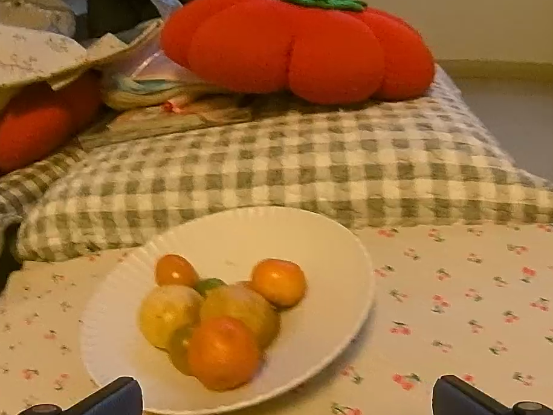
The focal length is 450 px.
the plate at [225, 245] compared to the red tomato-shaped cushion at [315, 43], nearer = plate
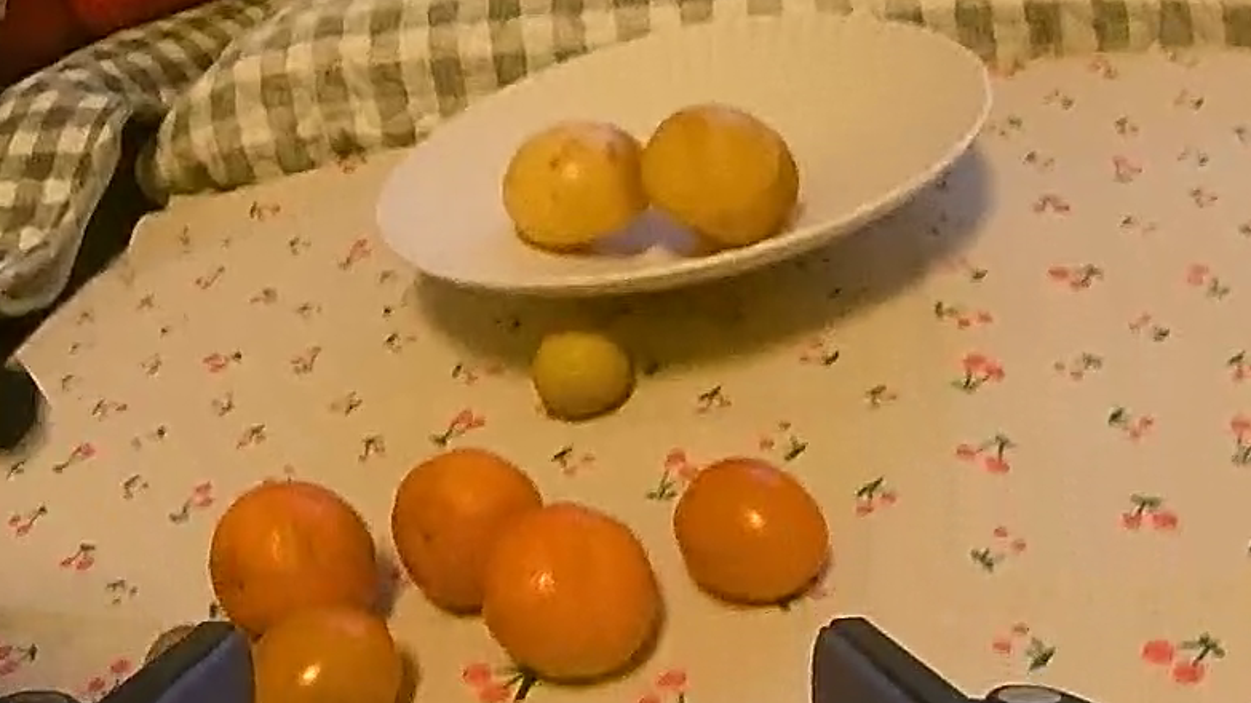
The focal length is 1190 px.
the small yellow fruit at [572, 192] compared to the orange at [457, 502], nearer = orange
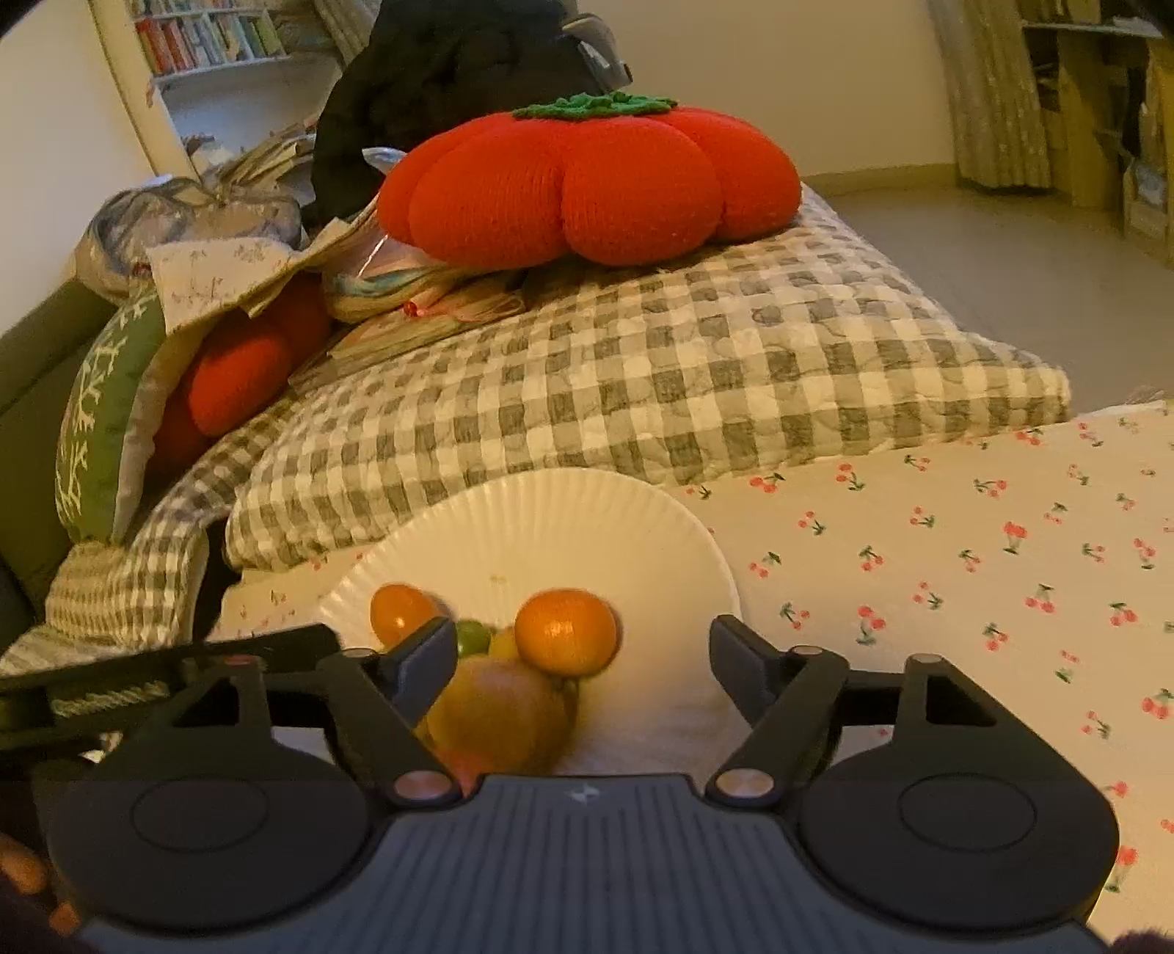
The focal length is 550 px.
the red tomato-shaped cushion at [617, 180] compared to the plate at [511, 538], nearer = plate
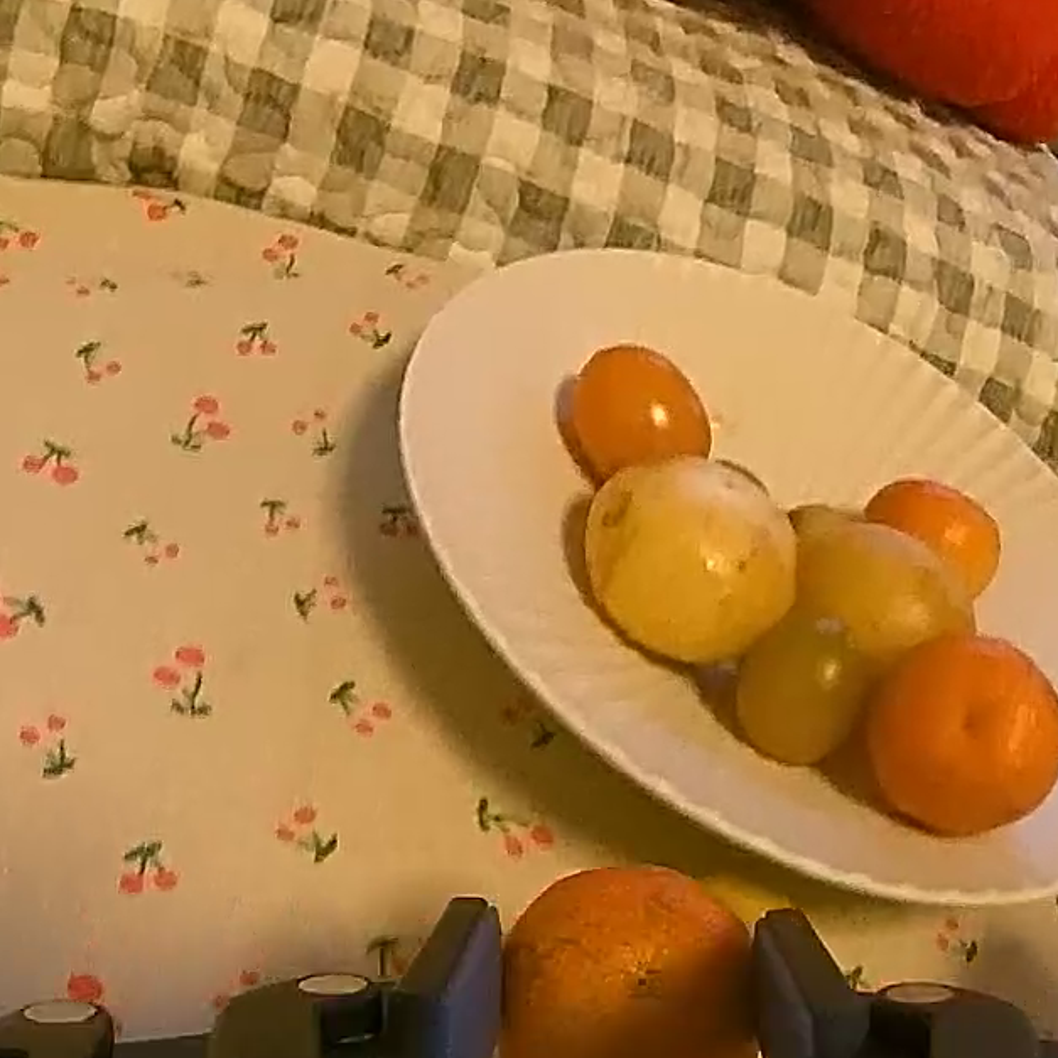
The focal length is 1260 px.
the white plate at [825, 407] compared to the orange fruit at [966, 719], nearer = orange fruit
